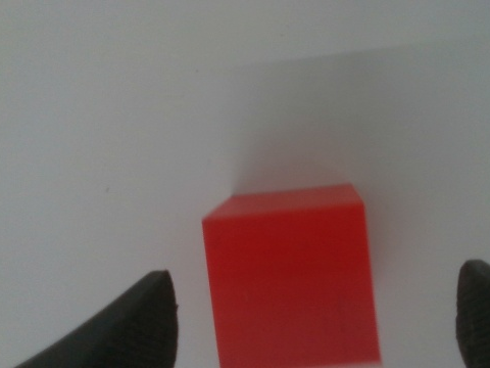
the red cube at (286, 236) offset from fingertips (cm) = 1 to the left, then 0 up, then 3 forward
